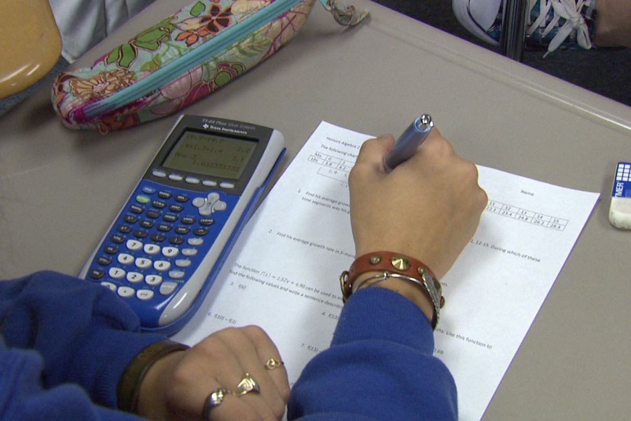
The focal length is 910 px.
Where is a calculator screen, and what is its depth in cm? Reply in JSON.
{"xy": [210, 155], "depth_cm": 68.3}
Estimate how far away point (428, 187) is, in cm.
61.8
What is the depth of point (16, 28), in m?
0.700
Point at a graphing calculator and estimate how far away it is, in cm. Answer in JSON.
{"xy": [185, 217], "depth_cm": 64.8}
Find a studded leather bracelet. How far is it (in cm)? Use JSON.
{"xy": [392, 271], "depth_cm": 58.5}
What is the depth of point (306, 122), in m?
0.714
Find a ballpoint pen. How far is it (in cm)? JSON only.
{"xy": [408, 142], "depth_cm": 61.4}
